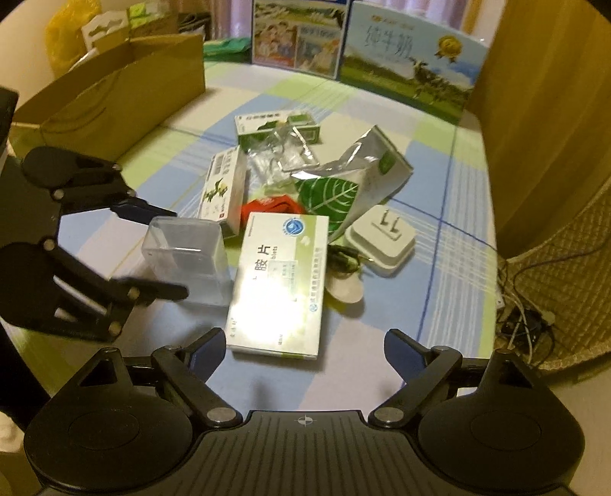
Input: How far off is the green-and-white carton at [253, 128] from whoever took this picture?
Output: Maybe 35.3 cm.
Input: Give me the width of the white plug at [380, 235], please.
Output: I'd estimate 6.2 cm.
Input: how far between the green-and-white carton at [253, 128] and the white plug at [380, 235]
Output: 22.6 cm
